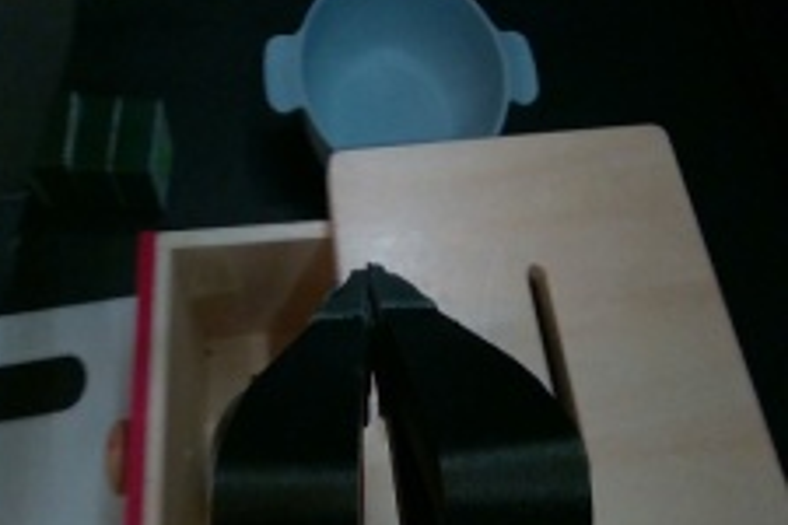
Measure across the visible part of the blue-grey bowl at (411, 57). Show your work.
Physical span ≈ 14.8 cm
Opposite edges: (262, 62), (528, 44)
Span in the image = √((528 − 262)² + (62 − 44)²) = 267 px
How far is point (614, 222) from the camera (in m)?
0.210
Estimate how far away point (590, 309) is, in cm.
19.5
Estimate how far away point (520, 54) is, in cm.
30.4
